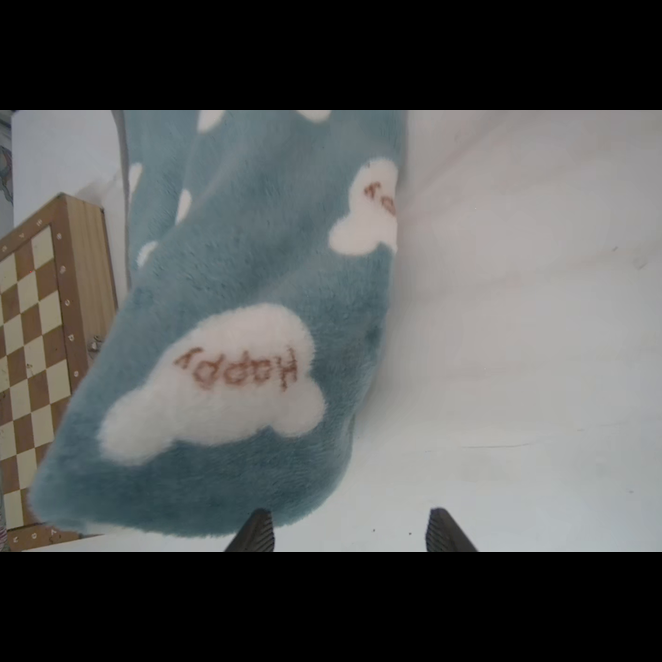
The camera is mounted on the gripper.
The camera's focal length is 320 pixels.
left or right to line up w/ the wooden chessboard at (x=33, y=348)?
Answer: left
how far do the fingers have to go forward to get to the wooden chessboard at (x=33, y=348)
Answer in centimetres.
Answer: 16.0
